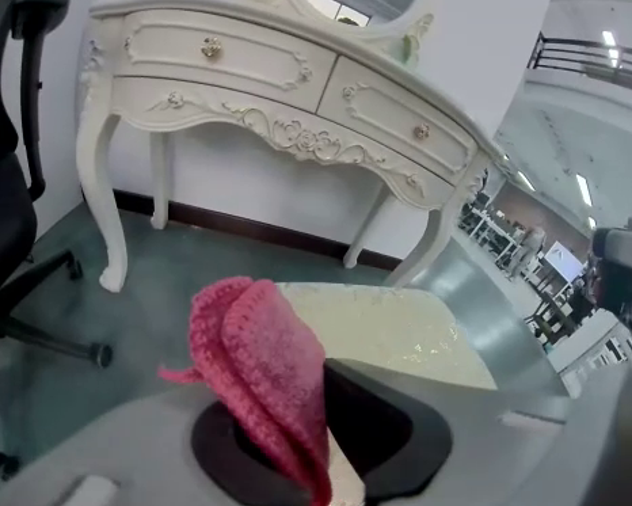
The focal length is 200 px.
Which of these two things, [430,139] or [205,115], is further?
[430,139]

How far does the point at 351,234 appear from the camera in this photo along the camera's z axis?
1077mm

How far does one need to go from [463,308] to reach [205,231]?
1823 millimetres

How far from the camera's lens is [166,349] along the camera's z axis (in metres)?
0.490

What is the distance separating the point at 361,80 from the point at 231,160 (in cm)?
63.5

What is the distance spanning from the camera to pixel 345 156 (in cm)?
40.4

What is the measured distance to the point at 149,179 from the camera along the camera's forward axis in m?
0.747

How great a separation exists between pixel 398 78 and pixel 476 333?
63.66 inches

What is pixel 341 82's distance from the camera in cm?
31.8

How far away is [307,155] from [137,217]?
3.067ft

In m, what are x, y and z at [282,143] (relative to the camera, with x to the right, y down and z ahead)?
(-0.065, -0.216, 0.373)

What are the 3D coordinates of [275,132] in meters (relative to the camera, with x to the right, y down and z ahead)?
(-0.076, -0.232, 0.358)

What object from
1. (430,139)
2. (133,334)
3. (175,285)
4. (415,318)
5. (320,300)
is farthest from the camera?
(175,285)

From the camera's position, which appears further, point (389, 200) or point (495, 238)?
point (495, 238)

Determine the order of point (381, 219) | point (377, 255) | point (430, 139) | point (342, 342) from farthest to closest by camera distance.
point (377, 255) > point (381, 219) > point (430, 139) > point (342, 342)

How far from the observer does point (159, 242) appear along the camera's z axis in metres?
0.762

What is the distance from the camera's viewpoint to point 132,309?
518mm

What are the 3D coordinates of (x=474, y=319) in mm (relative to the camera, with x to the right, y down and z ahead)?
(1233, 508, 1315)

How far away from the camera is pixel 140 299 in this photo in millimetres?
559

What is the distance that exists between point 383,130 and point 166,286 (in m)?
0.818

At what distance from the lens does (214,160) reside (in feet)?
2.514

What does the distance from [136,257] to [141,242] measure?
9.2cm

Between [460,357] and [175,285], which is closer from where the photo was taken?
[460,357]
